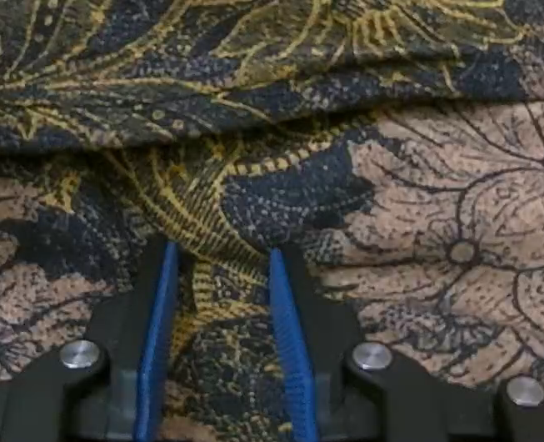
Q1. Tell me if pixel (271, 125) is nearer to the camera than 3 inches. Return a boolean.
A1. false

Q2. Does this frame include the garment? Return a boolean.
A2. true

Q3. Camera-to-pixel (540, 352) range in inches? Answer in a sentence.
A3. Pixel (540, 352) sits about 4.4 inches away.

